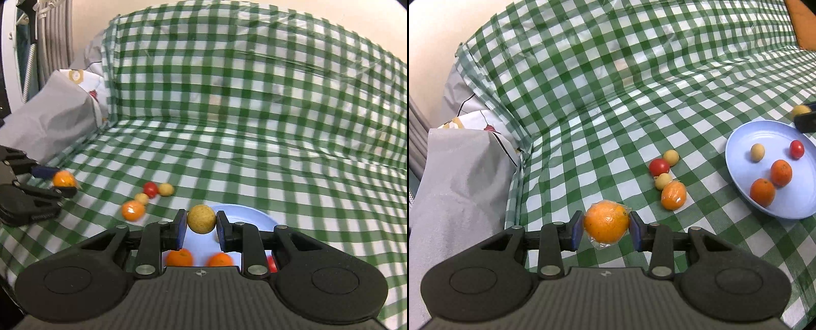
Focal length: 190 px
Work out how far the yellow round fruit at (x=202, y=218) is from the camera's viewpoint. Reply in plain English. The yellow round fruit at (x=202, y=218) lies at roughly 13.7 centimeters from the camera.
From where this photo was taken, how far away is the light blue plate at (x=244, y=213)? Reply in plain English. Along the camera's viewing axis, the light blue plate at (x=244, y=213) is 31.7 centimeters out.
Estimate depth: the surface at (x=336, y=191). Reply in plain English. Seen from the camera, the surface at (x=336, y=191) lies at a depth of 37.8 centimeters.
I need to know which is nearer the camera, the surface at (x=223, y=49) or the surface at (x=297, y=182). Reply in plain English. Between the surface at (x=297, y=182) and the surface at (x=223, y=49), the nearer to the camera turns out to be the surface at (x=297, y=182).
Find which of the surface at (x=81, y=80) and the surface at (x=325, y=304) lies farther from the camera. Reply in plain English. In this photo, of the surface at (x=81, y=80) and the surface at (x=325, y=304), the more distant one is the surface at (x=81, y=80).
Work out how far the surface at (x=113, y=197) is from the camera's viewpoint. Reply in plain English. The distance between the camera and the surface at (x=113, y=197) comes out to 35.5 centimeters.
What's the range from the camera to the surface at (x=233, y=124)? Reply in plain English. From where the picture was taken, the surface at (x=233, y=124) is about 58.6 centimeters away.
